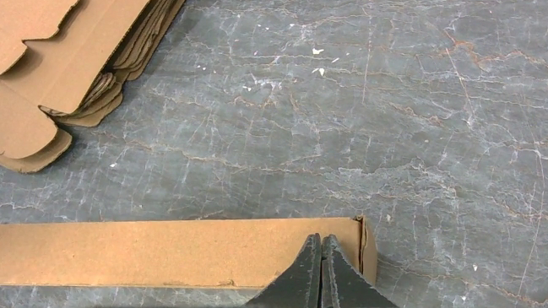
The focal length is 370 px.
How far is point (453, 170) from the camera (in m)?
0.293
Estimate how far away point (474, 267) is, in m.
0.266
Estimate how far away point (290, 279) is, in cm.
9.6
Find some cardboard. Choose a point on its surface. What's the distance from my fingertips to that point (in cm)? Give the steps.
Where the fingertips would meet: pixel (321, 242), depth ≈ 15.0 cm
Cardboard: pixel (229, 254), depth ≈ 16.0 cm
Forward = object depth − fingertip depth = 16.0 − 15.0 = 1.0 cm
Right of the fingertips ≈ -4.1 cm
Down from the fingertips ≈ 0.7 cm
Total distance = √(forward² + right² + down²) = √(1.0² + (-4.1)² + 0.7²) = 4.3 cm
